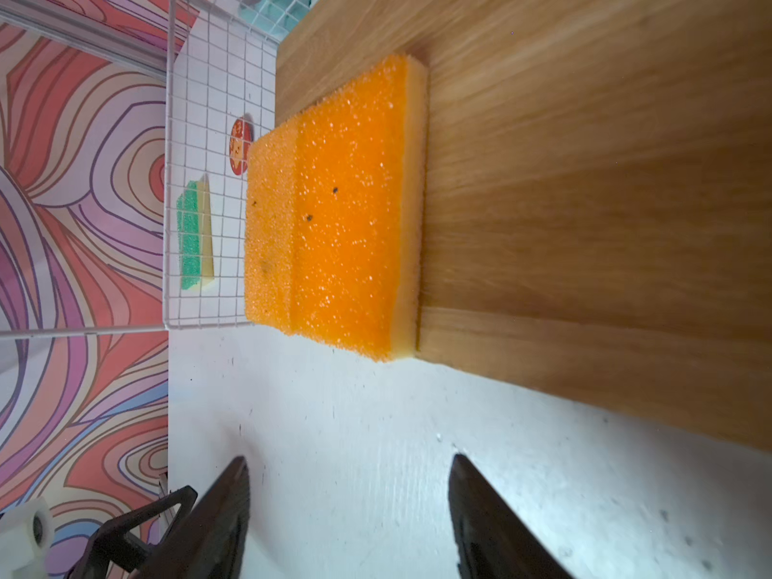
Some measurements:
(1) need to line up on the orange sponge at (x=334, y=194), how much each way
Report lengths in centimetres. Answer in JSON. Count right and down as positive.
Solution: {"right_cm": -0.2, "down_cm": -5.6}
(2) From the tips of the fingers, how far forward along the approach axis is the orange sponge at (x=334, y=194) in centimetres? Answer in JSON.
Solution: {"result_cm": 9.4}
